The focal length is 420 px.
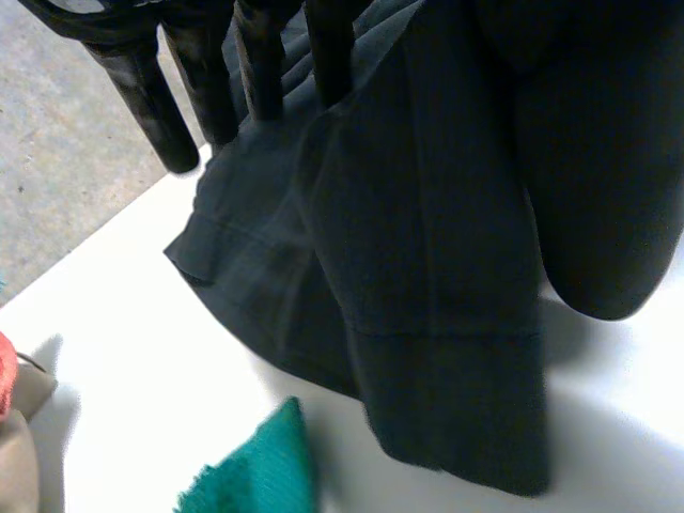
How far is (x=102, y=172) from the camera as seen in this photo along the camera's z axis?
0.595 m

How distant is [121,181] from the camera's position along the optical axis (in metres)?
0.612

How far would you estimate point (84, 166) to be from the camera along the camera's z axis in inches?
22.85

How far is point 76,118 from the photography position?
1.835 ft

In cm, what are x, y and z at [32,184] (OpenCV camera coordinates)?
(-41.0, -10.0, 55.0)

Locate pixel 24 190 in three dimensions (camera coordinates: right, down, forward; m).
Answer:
(-0.419, -0.091, 0.546)

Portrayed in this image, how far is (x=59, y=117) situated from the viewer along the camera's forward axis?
1.799ft

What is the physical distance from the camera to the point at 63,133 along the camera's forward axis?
556 mm

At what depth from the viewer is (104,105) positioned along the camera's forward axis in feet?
1.880

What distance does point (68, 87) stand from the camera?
0.545m

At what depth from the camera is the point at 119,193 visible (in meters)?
0.616
